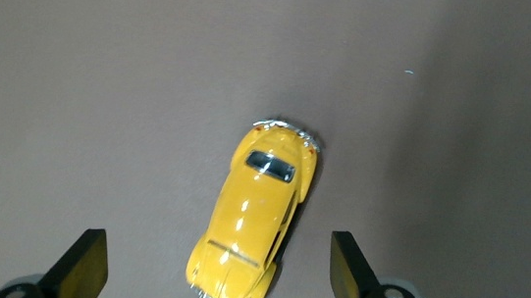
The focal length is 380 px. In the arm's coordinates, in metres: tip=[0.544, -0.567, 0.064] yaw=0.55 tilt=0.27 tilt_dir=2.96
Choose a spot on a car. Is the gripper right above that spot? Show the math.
Car: at (232, 266)
Going straight down, the gripper lands at: (235, 224)
Gap right in the image: about -0.003 m
Gap up in the image: about -0.022 m
Image right, in the arm's axes = (cos(yaw), sin(yaw)) = (cos(0.55), sin(0.55)) = (0.853, 0.523)
Image up, in the arm's axes = (-sin(yaw), cos(yaw)) = (-0.523, 0.853)
Move = gap right * image right + gap up * image up = -0.003 * (0.853, 0.523) + (-0.022) * (-0.523, 0.853) = (0.009, -0.020) m
New position = tip + move = (0.544, -0.567) + (0.009, -0.020) = (0.553, -0.587) m
Distance to move = sqrt(0.009^2 + (-0.020)^2) = 0.022 m
Lined up (within 0.02 m)? 0.022 >= 0.02, so no
